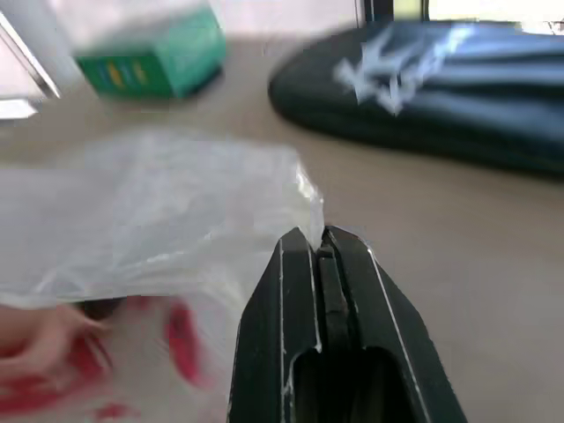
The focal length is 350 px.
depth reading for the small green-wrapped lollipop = Not in frame.
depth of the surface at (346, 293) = 6 cm.
